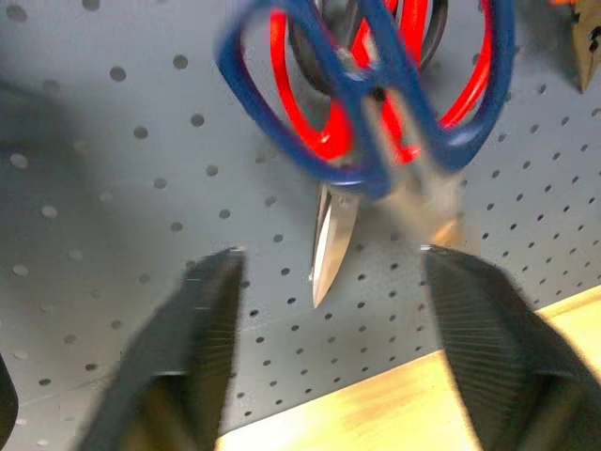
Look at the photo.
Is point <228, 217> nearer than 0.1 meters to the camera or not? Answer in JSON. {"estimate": false}
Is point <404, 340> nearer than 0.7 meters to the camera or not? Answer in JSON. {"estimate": true}
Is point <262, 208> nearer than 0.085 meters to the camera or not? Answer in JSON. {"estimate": false}
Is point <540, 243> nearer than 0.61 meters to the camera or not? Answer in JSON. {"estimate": true}
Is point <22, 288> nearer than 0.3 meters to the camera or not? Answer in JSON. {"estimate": true}
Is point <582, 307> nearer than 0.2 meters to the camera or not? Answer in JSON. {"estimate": false}
